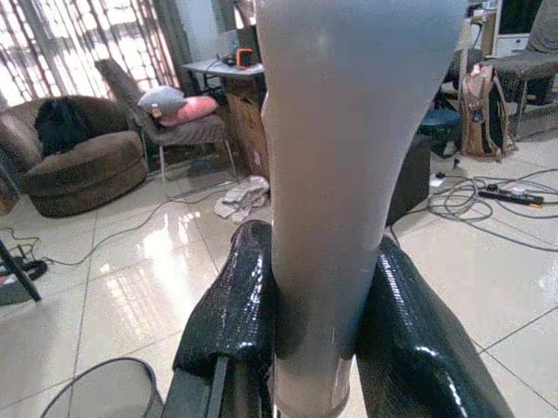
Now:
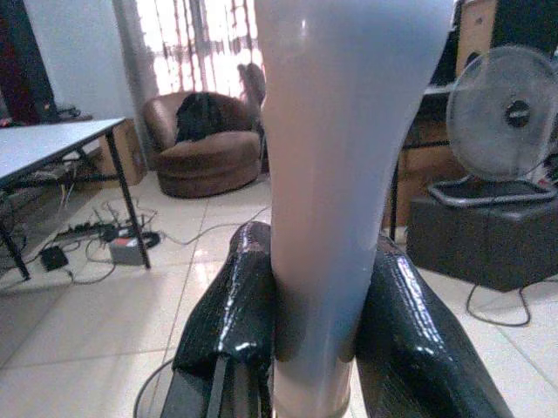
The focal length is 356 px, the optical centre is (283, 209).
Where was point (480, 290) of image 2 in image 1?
hidden
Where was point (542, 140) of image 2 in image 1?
hidden
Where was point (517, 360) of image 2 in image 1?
hidden
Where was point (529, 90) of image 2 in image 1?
hidden
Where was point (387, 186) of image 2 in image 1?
on the gripper
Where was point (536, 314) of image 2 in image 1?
[407, 245]
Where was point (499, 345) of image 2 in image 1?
hidden
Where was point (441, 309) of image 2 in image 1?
on the gripper
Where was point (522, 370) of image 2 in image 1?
hidden
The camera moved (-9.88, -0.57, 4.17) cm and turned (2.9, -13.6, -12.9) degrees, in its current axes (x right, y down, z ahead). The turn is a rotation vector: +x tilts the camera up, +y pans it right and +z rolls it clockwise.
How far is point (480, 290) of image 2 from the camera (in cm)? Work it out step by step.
In image 1: hidden, so can't triangulate
Estimated depth ≈ 121.4 cm
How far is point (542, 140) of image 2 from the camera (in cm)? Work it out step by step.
In image 1: hidden, so can't triangulate
Estimated depth ≈ 113.5 cm
